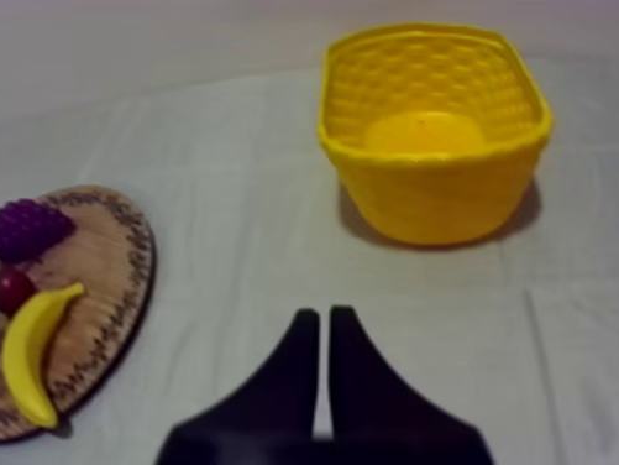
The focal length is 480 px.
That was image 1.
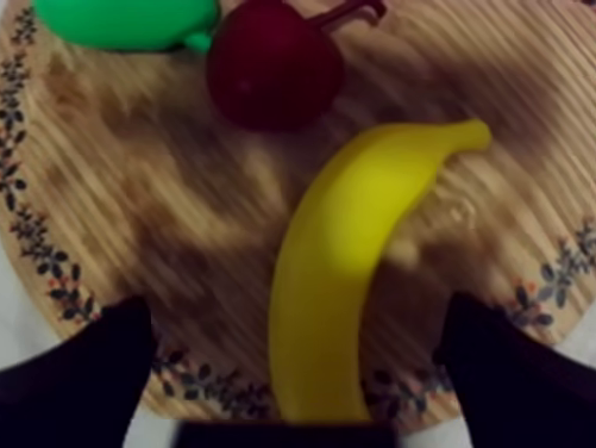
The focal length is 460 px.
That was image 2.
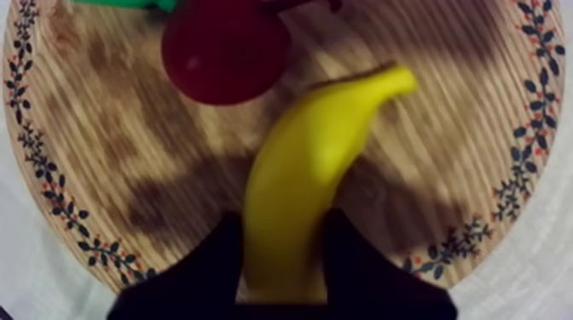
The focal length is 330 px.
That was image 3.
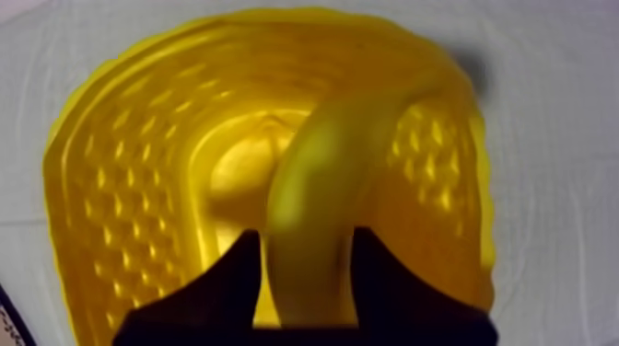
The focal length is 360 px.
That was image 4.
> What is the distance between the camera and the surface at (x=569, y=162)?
Approx. 22.0 cm
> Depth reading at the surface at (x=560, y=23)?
Approx. 21.9 cm
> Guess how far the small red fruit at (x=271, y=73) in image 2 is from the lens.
Approx. 13.9 cm
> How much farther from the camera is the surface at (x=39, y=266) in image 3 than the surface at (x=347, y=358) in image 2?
3.1 cm
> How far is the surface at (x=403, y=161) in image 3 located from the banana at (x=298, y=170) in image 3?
Approx. 4.7 cm
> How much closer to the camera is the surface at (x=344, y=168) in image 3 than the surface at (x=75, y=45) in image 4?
9.5 cm
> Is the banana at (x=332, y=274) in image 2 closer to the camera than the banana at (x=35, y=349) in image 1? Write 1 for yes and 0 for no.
1
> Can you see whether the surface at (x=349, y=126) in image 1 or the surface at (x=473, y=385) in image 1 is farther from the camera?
The surface at (x=349, y=126) in image 1
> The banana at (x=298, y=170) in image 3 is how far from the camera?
Approx. 12.5 cm
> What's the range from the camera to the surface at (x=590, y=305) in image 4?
Approx. 21.9 cm
